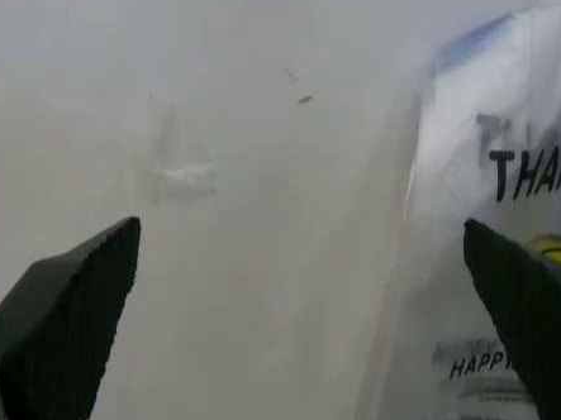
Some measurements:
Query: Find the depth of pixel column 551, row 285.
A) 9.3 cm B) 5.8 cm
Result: A)
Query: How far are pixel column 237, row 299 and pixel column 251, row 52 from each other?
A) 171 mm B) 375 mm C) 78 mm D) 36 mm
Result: A)
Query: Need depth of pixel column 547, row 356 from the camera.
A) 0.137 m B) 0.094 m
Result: B)
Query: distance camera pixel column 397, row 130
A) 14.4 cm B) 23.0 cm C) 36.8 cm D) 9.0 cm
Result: C)
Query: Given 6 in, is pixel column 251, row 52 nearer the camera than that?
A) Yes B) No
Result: B)
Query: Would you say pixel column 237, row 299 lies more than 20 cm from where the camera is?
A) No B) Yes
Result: B)
